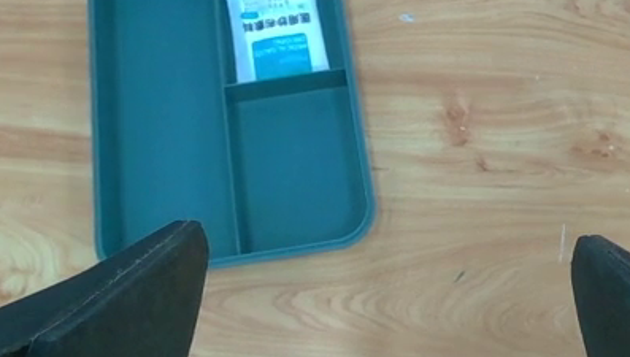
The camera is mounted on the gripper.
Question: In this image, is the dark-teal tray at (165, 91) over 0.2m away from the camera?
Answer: yes

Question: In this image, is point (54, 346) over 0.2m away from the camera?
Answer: no

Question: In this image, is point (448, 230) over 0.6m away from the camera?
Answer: no

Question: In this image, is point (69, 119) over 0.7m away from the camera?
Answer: no

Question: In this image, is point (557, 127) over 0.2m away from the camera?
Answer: yes

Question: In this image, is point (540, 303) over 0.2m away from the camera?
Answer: yes

